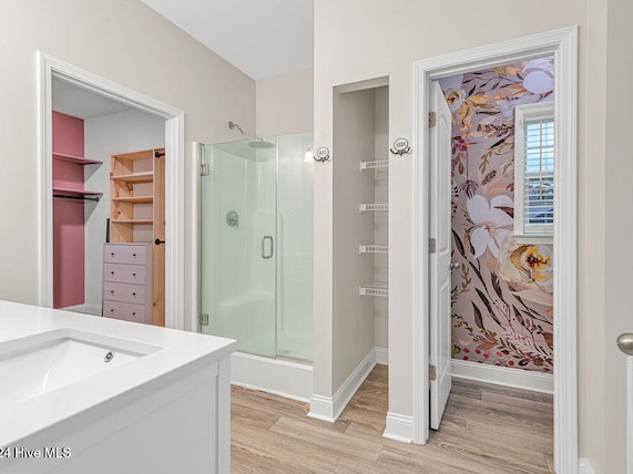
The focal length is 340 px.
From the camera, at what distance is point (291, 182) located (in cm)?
250

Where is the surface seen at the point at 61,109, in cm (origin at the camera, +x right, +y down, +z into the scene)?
(-305, -153, 409)

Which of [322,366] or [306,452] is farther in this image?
[322,366]

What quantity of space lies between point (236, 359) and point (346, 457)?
3.85 ft

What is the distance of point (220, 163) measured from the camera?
2758 millimetres

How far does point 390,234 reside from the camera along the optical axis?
73.8 inches

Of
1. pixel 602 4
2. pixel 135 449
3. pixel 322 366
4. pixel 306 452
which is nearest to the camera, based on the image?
pixel 135 449

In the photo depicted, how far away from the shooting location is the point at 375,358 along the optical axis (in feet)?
9.61

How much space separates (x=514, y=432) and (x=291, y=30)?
124 inches

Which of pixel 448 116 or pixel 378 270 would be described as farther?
pixel 378 270

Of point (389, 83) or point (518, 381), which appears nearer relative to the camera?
point (389, 83)

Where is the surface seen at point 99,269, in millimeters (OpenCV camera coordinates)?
(-2757, 417, 4322)

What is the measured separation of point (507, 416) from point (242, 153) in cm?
258

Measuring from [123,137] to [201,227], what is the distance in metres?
2.31

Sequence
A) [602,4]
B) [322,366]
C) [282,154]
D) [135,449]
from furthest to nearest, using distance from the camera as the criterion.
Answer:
[282,154]
[322,366]
[602,4]
[135,449]

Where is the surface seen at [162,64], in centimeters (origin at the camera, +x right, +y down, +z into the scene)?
(-113, -127, 250)

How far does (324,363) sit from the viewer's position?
2.06m

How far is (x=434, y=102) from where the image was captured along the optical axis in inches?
73.2

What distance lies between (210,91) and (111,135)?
215cm

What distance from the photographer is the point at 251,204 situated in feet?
8.71

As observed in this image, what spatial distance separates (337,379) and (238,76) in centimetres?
285

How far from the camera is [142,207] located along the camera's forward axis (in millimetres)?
4206

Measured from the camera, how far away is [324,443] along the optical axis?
180 centimetres
